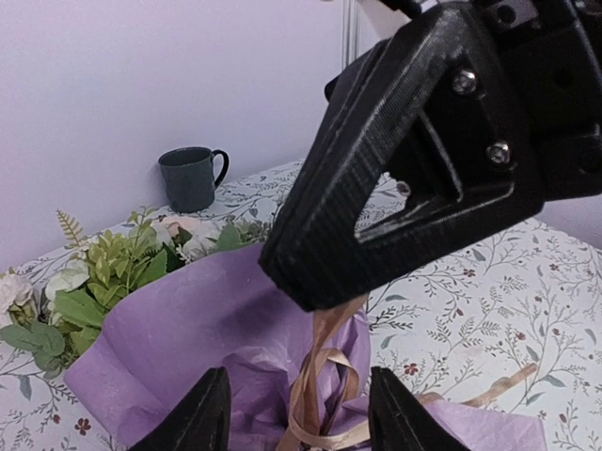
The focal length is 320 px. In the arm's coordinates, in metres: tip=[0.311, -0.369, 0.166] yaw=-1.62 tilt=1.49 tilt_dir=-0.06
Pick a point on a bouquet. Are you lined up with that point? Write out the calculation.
Bouquet: at (55, 324)
Spot straight below the gripper: (299, 383)
Offset right in the image ≈ -0.214 m
Offset up in the image ≈ 0.088 m
Image right, in the arm's axes = (cos(yaw), sin(yaw)) = (cos(-1.62), sin(-1.62)) = (-0.049, -0.999)
Image up, in the arm's axes = (-sin(yaw), cos(yaw)) = (0.999, -0.049)
Move = offset right * image right + offset up * image up = -0.214 * (-0.049, -0.999) + 0.088 * (0.999, -0.049) = (0.098, 0.209) m
Goal = tip + move = (0.311, -0.369) + (0.098, 0.209) = (0.409, -0.160) m
Length of the move = sqrt(0.098^2 + 0.209^2) = 0.231 m
Lined up (within 0.02 m)? 0.231 >= 0.02, so no
